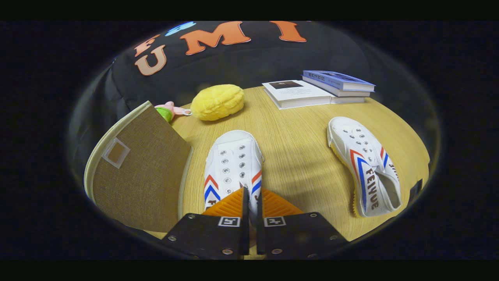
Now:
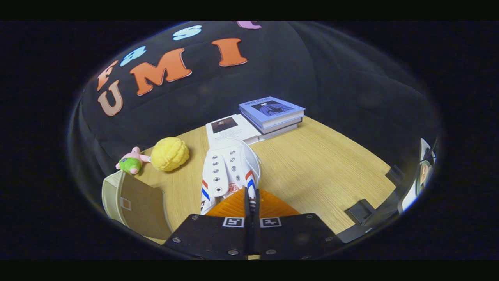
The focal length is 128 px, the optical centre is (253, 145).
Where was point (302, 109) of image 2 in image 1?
[372, 85]
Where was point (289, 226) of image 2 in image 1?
on the gripper
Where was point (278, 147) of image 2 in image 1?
[352, 113]
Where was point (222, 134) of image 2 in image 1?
[287, 90]
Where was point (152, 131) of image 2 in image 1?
[194, 89]
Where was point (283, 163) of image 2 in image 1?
hidden
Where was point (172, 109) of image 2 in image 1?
[223, 66]
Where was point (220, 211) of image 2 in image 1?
on the gripper
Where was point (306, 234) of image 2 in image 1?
on the gripper
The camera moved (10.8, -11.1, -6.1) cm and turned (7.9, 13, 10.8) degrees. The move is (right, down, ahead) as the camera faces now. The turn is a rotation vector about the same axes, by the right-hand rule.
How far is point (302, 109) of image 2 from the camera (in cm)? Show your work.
In image 1: (372, 85)
Lens distortion: too large to triangulate
Estimated depth ≈ 41.7 cm
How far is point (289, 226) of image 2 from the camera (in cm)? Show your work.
In image 1: it moves with the camera, so can't triangulate
Estimated depth ≈ 6.1 cm
